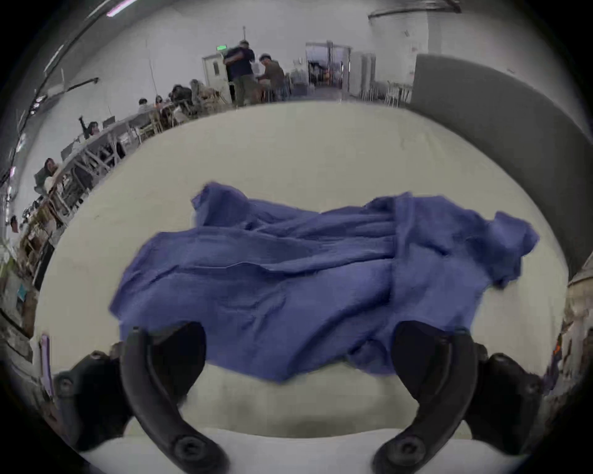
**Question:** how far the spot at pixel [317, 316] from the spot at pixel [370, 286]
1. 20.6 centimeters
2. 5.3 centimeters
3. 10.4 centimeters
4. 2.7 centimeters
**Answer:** 2.

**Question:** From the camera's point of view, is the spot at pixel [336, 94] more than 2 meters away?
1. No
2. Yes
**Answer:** 2.

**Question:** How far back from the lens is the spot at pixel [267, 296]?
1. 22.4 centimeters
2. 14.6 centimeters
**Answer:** 2.

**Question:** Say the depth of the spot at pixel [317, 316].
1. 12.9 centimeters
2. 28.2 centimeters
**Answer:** 1.

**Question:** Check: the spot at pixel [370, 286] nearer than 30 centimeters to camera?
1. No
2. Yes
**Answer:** 2.

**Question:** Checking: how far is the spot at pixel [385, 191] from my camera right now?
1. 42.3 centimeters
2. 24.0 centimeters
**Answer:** 2.

